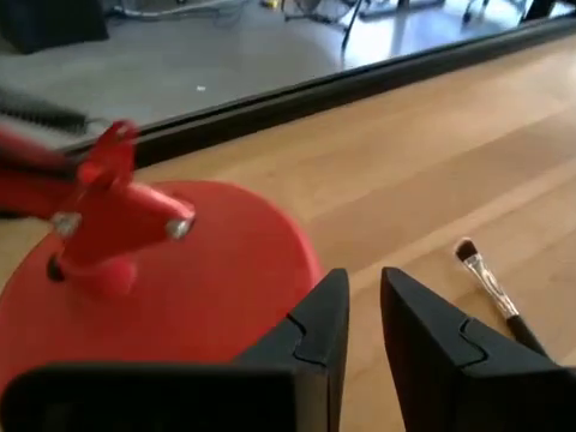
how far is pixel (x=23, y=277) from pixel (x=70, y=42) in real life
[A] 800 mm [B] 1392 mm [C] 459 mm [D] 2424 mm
D
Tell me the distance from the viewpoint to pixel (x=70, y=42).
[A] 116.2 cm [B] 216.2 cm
B
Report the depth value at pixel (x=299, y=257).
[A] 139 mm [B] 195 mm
B
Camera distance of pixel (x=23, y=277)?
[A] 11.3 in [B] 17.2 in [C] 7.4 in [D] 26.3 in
C
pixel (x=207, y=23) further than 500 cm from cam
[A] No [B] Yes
A
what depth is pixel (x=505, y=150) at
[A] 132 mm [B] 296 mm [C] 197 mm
B
